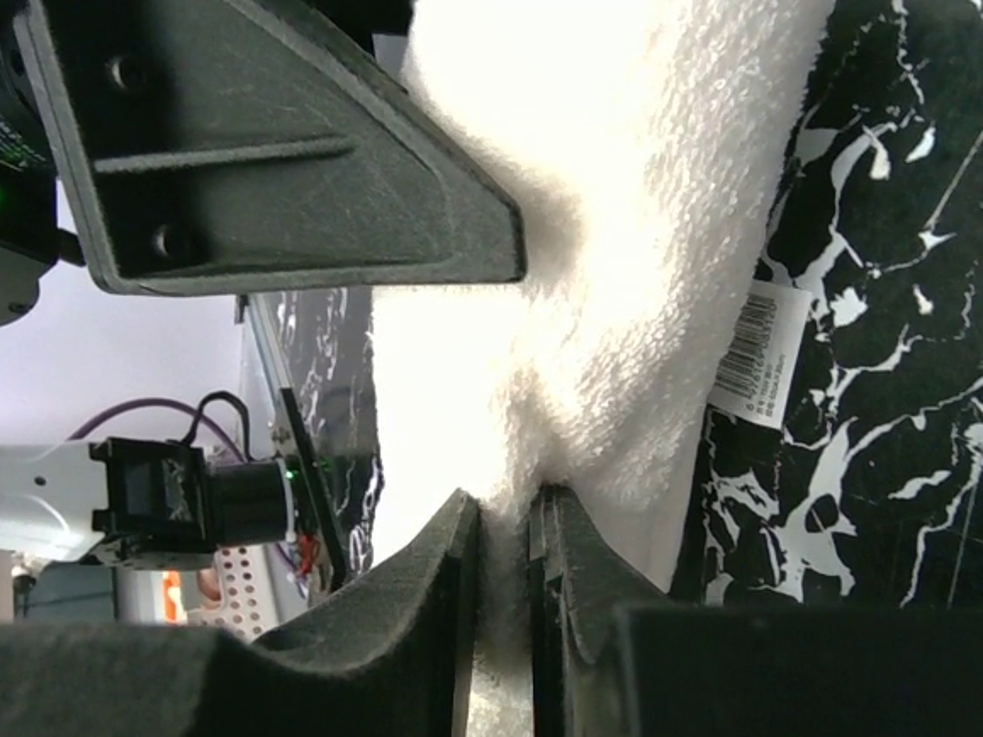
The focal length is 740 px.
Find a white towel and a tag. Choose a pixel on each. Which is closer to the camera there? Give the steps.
White towel: pixel (620, 102), depth ≈ 12.1 cm
Tag: pixel (756, 369), depth ≈ 16.2 cm
Comparison: 12.1 < 16.2
Closer to the camera: white towel
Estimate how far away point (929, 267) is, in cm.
12.6
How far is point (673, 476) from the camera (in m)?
0.154
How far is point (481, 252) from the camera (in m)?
0.119
